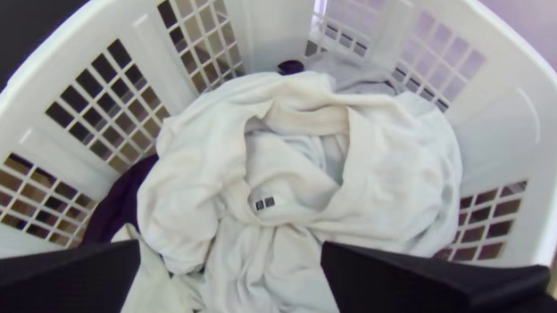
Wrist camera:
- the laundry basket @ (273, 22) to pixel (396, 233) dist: 11.5 in.
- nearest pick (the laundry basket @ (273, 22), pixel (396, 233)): Pixel (396, 233).
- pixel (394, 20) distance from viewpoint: 11.4 in.
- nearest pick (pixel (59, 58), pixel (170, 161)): Pixel (59, 58).
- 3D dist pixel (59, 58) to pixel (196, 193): 6.7 in.
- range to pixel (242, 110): 10.9 in.
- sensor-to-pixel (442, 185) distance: 11.0 in.
